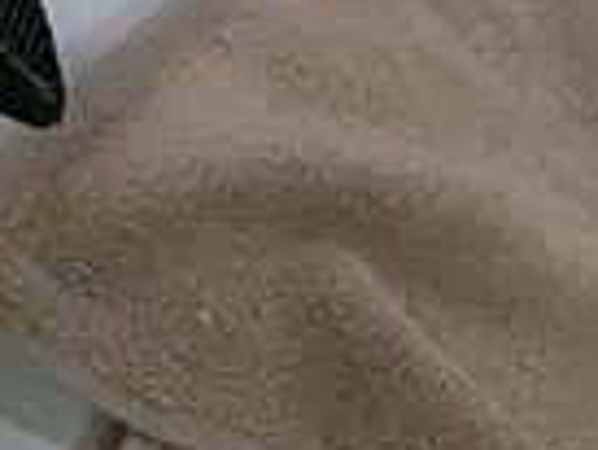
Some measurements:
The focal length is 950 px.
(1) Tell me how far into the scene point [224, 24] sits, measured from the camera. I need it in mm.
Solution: 255mm
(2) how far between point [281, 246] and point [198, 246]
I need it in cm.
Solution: 2.2cm
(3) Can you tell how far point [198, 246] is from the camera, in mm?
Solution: 231mm
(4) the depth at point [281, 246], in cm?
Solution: 24.0cm
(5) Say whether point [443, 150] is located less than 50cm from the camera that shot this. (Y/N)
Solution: Y
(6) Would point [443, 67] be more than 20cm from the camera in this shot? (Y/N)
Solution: Y
